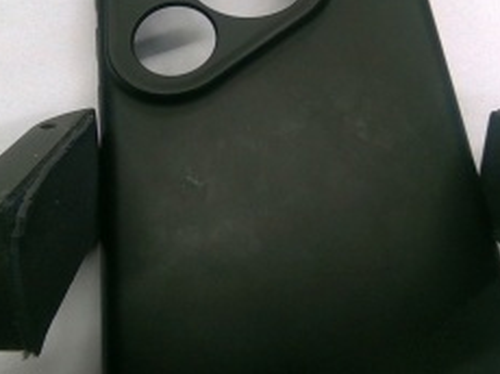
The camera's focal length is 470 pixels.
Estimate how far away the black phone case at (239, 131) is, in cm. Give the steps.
Actual span ≈ 6.8 cm
Edges: (104, 135), (462, 127)
Apparent span = √((462 − 104)² + (135 − 127)²) = 358 px
Depth = focal length × actual span / apparent span = 470 × 6.8 / 358 = 8.9 cm
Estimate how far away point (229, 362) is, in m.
0.08
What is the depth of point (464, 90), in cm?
11.3
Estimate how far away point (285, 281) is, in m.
0.08
